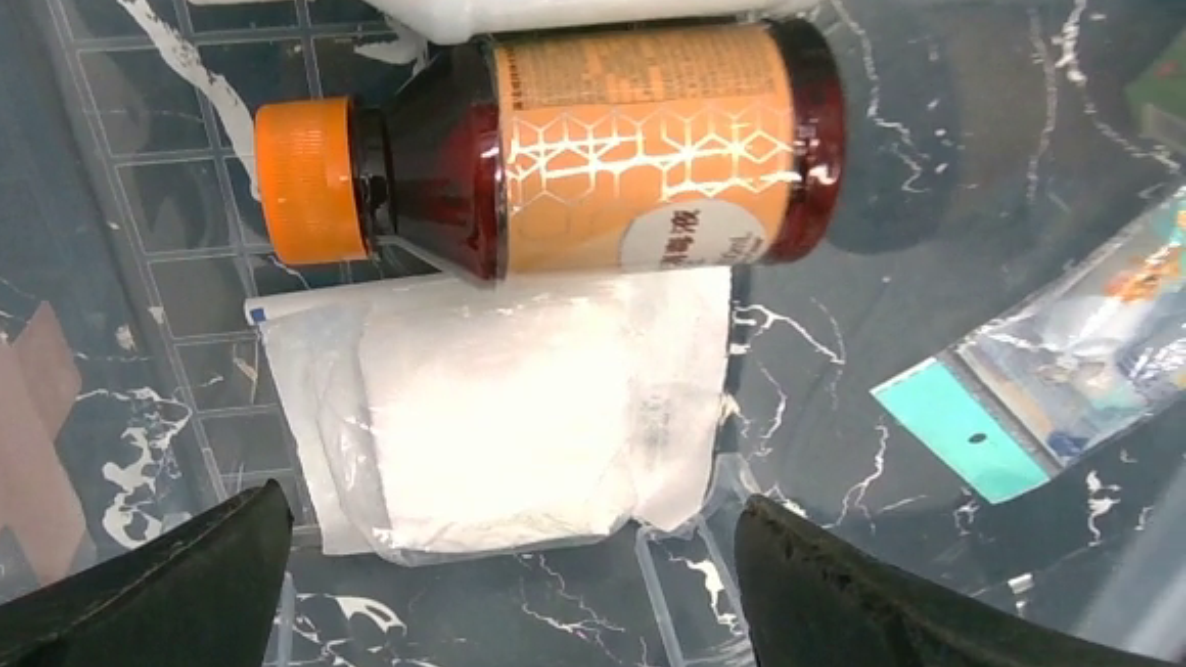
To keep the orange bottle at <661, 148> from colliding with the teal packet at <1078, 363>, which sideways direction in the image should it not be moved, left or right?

right

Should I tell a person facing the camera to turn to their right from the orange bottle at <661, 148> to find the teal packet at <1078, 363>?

no

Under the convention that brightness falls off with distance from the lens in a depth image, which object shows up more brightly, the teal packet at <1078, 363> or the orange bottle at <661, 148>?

the orange bottle

